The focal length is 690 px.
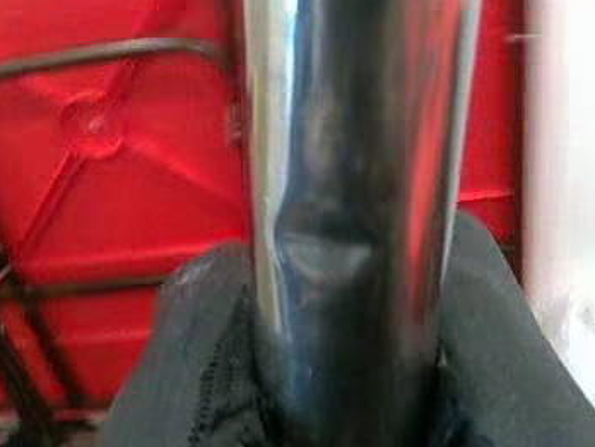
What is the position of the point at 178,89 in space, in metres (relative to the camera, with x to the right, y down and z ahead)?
(-0.122, -0.136, 0.701)

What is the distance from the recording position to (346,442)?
6.6 cm

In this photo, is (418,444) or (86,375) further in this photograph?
(86,375)

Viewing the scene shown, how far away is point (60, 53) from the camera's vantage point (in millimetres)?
643

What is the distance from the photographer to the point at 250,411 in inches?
2.44

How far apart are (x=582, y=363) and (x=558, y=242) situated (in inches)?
5.73

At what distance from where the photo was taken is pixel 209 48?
0.635m

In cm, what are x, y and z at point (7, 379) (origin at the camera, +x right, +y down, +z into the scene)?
(-37.4, 20.1, 88.0)

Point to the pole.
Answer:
(353, 136)

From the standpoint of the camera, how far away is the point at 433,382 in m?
0.065

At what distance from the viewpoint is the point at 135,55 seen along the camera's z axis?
0.640m

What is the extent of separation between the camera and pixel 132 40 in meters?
0.631

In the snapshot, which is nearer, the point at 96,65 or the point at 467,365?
the point at 467,365

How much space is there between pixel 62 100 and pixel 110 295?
270mm

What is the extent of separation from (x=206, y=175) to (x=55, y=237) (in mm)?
215

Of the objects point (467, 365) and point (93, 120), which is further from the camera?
point (93, 120)

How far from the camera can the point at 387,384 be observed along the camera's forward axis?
63 mm
